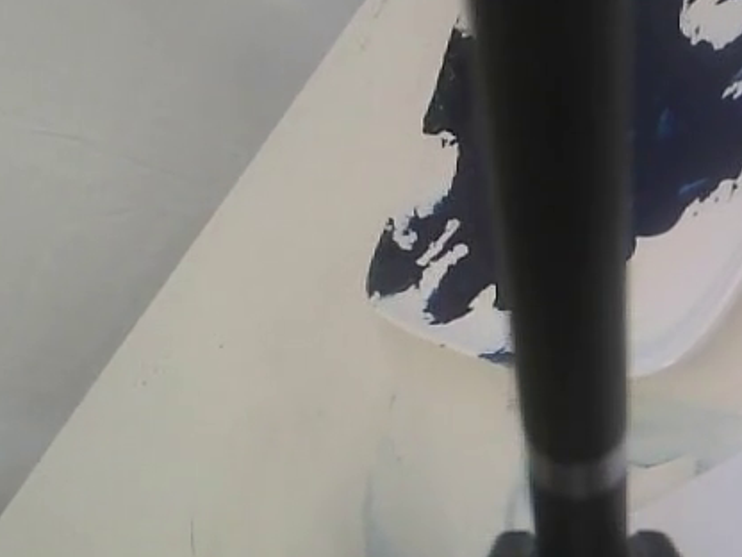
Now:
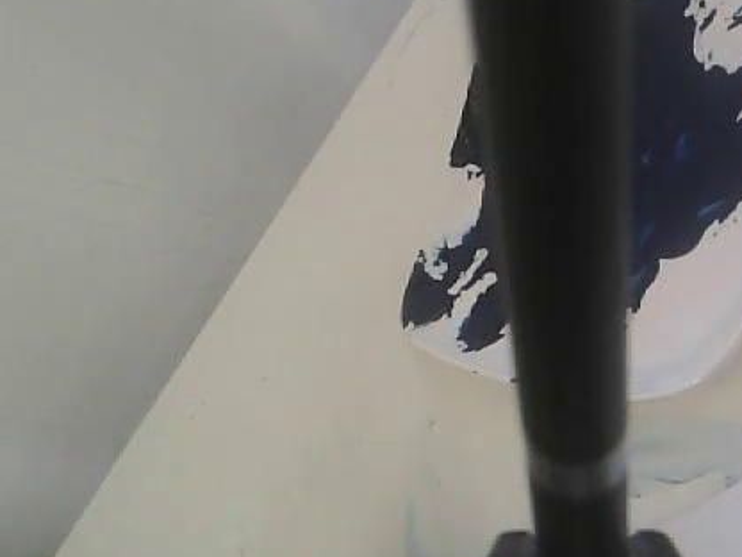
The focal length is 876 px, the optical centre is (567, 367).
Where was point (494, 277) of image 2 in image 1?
[466, 249]
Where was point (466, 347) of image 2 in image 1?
[433, 319]
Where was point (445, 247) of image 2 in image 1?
[415, 216]
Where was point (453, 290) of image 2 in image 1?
[422, 260]
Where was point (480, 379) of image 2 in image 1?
[447, 353]
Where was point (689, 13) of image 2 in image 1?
out of view
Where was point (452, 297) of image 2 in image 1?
[420, 267]
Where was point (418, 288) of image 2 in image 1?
[385, 257]
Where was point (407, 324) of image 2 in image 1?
[373, 293]
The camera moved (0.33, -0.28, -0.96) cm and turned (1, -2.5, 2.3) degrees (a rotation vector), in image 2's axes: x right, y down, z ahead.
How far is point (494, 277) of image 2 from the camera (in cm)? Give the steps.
In image 1: (466, 249)
Lens distortion: small
Corrected for the turn = (466, 249) rotated by (-1, 2.5, -2.3) degrees = (500, 268)
Disparity in y = 268 − 277 = -9 px, too small to triangulate
Estimated depth ≈ 44.3 cm
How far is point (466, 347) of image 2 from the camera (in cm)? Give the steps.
In image 1: (433, 319)
Lens distortion: small
Corrected for the turn = (433, 319) rotated by (-1, 2.5, -2.3) degrees = (470, 339)
Disparity in y = 339 − 347 = -8 px, too small to triangulate
Estimated depth ≈ 42.8 cm
